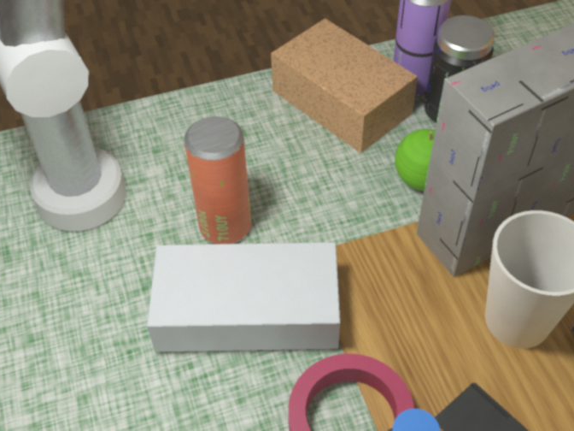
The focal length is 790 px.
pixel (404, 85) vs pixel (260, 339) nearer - Pixel (260, 339).
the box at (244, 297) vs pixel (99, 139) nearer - The box at (244, 297).
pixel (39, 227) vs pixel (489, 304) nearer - Pixel (489, 304).
